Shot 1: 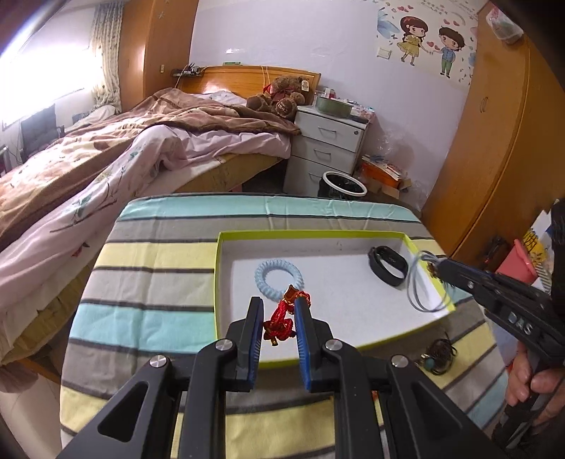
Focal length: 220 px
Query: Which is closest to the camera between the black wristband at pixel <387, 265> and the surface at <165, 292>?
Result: The surface at <165, 292>.
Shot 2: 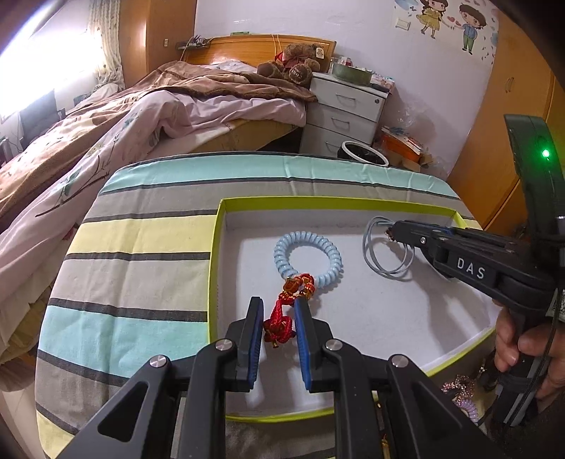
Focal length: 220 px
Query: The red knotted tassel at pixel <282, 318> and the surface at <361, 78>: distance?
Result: 116.3 centimeters.
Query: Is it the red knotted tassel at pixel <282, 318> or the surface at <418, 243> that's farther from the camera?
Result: The surface at <418, 243>.
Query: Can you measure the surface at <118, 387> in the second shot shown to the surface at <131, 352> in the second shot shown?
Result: 2.8 centimeters.
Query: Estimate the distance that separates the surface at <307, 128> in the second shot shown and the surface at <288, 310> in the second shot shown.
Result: 118.7 centimeters.
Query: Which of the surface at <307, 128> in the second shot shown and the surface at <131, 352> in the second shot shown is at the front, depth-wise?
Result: The surface at <131, 352> in the second shot shown.
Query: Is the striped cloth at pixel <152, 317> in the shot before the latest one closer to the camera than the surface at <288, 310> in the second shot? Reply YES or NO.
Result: NO.
